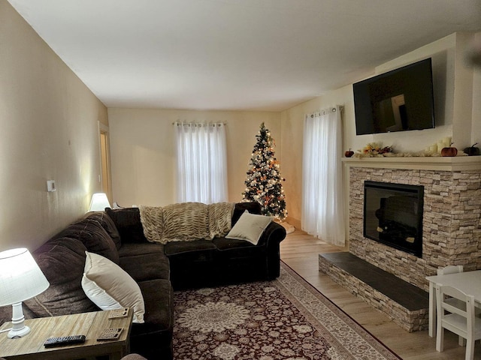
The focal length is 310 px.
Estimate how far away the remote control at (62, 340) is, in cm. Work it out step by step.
Edge pixels: (43, 343), (85, 338)
Actual size parallel to the image plane ~ 21.0 cm
Size in pixels = sqrt((85 - 43)**2 + (343 - 338)**2) = 42 px
Distance from the camera = focal length * actual size / size in pixels = 310 * 21.0 / 42 = 155.0 cm
